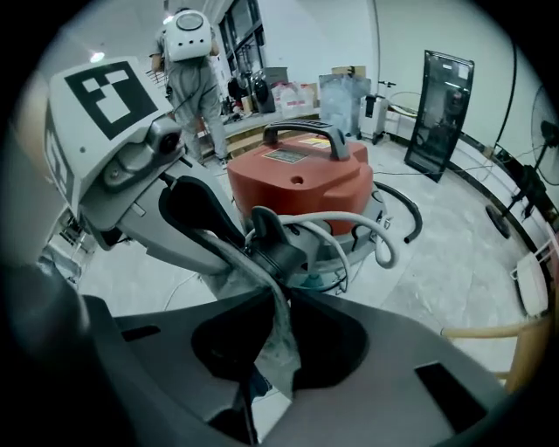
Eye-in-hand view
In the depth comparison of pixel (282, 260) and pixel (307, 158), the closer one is pixel (282, 260).
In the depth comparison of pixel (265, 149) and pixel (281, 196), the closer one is pixel (281, 196).
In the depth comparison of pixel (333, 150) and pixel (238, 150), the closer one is pixel (333, 150).
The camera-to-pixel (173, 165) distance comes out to 9.3 centimetres.
